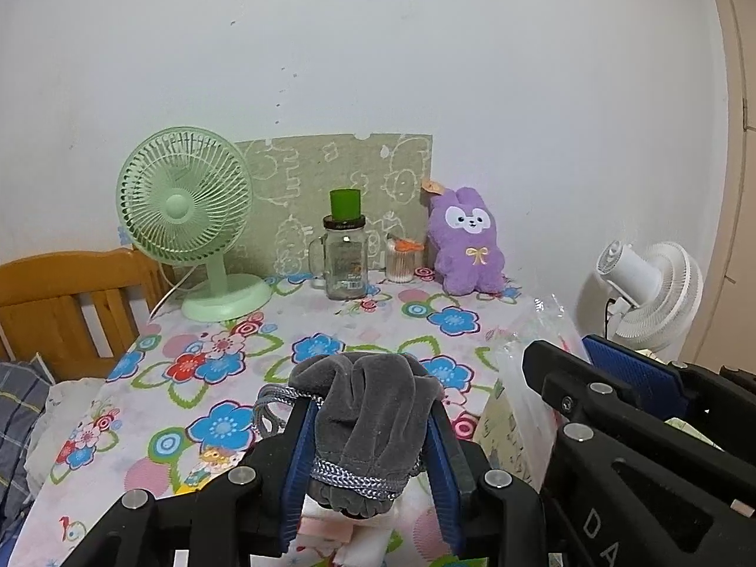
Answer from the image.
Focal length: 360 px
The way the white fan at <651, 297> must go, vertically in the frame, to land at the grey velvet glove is down.
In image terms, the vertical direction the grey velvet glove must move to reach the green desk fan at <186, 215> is up.
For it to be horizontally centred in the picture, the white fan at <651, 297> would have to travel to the left.
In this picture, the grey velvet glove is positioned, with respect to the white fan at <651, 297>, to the left.
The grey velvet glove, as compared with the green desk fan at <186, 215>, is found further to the right in the image.
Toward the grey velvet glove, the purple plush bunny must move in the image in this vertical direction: down.
